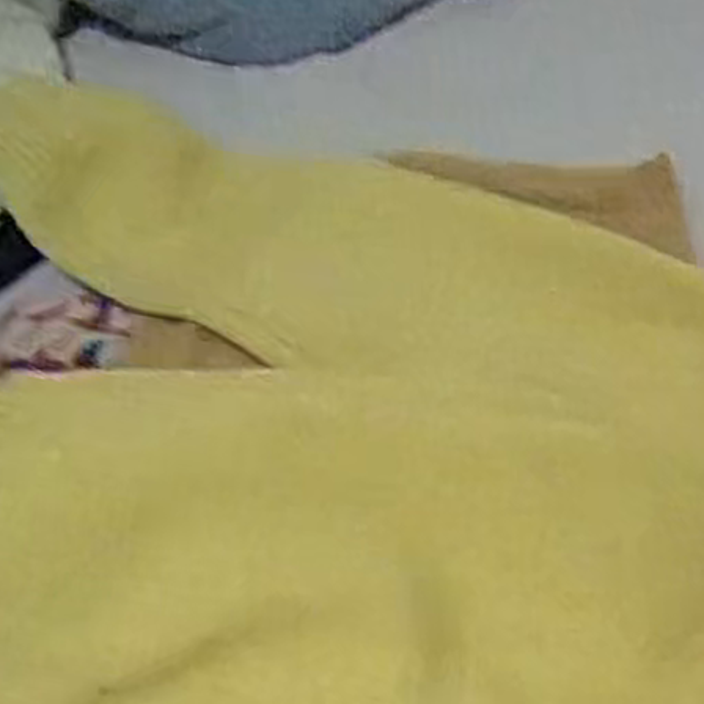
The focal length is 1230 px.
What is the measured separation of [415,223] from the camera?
0.628m

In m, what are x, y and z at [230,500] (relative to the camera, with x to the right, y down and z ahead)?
(-0.046, 0.056, 0.476)

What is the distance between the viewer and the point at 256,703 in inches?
17.79

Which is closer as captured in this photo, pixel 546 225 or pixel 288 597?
pixel 288 597

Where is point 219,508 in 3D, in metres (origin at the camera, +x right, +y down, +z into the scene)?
(-0.050, 0.059, 0.475)

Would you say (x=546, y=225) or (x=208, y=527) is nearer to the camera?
(x=208, y=527)

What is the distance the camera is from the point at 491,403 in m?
0.517

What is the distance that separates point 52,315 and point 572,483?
0.276m

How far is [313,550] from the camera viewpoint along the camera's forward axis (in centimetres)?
47.3

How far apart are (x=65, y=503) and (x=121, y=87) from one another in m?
0.387

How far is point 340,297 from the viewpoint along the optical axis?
61.6 centimetres

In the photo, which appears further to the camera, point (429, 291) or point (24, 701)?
point (429, 291)

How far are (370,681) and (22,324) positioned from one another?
0.862ft

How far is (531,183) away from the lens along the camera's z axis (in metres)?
0.647

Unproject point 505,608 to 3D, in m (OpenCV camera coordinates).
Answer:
(0.058, 0.096, 0.467)

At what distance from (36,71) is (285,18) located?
6.07 inches

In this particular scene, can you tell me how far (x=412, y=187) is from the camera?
2.090ft

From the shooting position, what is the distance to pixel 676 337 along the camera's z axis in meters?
0.581

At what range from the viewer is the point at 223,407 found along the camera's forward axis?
19.40 inches

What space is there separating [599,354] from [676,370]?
1.46 inches

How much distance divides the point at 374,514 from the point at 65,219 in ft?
0.831
